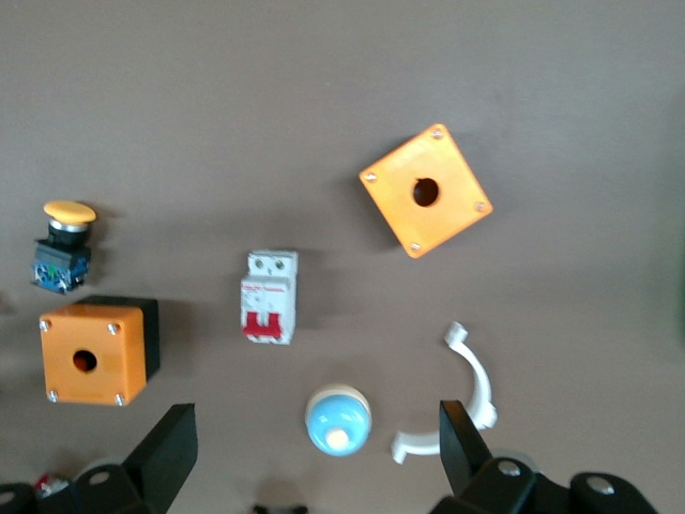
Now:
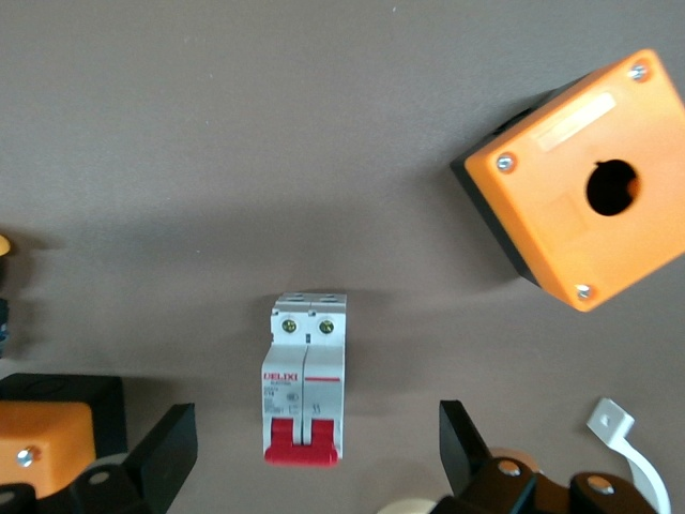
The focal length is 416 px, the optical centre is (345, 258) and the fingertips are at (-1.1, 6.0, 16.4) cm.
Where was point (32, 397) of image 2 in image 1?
[109, 304]
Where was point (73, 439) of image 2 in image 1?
[134, 326]
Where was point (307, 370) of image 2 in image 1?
[266, 284]
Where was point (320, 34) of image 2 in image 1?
[284, 96]
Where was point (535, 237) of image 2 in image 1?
[387, 217]
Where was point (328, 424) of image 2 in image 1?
[277, 315]
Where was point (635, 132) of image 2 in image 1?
[436, 164]
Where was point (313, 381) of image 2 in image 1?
[269, 291]
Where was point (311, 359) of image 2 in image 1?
[270, 280]
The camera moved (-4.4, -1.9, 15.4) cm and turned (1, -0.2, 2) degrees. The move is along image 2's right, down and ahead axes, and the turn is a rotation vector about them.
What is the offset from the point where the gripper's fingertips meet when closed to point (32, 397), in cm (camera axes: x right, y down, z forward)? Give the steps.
Same point in image 1: (109, 304)
Lens distortion: small
Without the rotation = (109, 304) rotated by (-1, 0.2, -2) degrees = (112, 319)
Shift in x = 112 - 32 = 80 px
Pixels from centre = 112 - 345 = -233 px
Depth = (focal length × move right - pixels from centre × move ahead) / shift = (416 × (-4.4) - (-233) × 15.4) / 80 = (-1830.4 - (-3588.2)) / 80 = 1757.8 / 80 = 22.0 cm
Right of the camera ≈ -16.8 cm
Down from the camera ≈ 7.5 cm
From the fingertips = (right, down, depth) - fingertips = (-16.8, 7.5, 22.0) - (-1.1, 6.0, 16.4) = (-15.7, 1.5, 5.6) cm
If I closed now, would that point be between the fingertips? no
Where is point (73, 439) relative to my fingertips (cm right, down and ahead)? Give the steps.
Same point in image 1: (134, 326)
Lens distortion: small
Without the rotation = (134, 326) rotated by (-1, 0.2, -2) degrees = (138, 341)
Shift in y = 341 - 439 = -98 px
Pixels from centre = 341 - 258 = 83 px
Depth = (focal length × move down - pixels from centre × move ahead) / shift = (416 × (-1.9) - 83 × 15.4) / (-98) = (-790.4 - 1278.2) / (-98) = -2068.6 / (-98) = 21.1 cm
Right of the camera ≈ -14.0 cm
Down from the camera ≈ 9.3 cm
From the fingertips = (right, down, depth) - fingertips = (-14.0, 9.3, 21.1) - (-1.1, 6.0, 16.4) = (-12.9, 3.3, 4.7) cm
If I closed now, would that point be between the fingertips? no
